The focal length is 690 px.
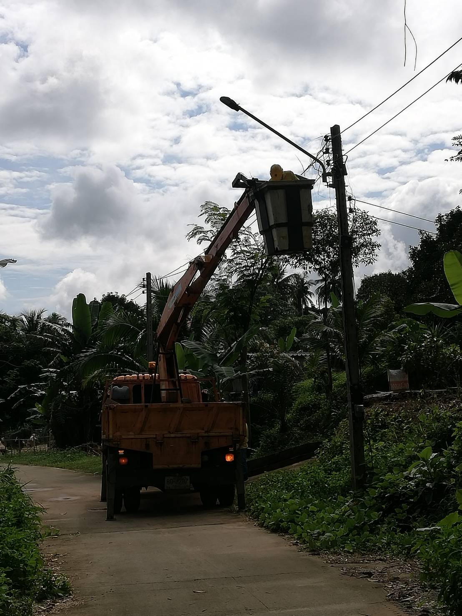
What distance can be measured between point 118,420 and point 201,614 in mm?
6185

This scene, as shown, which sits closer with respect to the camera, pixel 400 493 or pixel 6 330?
pixel 400 493

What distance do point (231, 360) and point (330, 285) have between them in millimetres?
17683

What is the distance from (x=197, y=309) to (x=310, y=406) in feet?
17.8

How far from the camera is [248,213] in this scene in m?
11.0

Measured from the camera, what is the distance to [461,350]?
58.3ft

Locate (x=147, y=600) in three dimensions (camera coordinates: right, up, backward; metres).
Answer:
(-0.74, -2.58, -6.10)

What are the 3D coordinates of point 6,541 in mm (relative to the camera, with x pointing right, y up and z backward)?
(-2240, -2329, -6895)

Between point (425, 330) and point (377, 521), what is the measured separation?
9.30 metres

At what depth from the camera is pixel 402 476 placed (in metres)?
9.68

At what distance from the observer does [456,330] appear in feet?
63.2

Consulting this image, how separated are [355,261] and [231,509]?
737 inches

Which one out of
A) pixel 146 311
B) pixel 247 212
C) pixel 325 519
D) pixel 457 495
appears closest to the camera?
pixel 457 495

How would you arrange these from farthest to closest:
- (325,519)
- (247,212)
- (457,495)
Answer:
(247,212) → (325,519) → (457,495)

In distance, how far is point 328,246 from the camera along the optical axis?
2661cm

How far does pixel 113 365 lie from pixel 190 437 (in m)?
12.7

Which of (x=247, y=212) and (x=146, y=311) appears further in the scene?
(x=146, y=311)

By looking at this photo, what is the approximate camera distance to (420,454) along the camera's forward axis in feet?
27.9

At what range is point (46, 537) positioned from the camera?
9938 mm

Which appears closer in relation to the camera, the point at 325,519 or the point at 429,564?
the point at 429,564

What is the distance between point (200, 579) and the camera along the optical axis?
269 inches

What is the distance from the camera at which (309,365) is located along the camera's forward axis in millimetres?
24219

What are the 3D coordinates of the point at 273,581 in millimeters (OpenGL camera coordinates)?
(408, -2637, -6676)
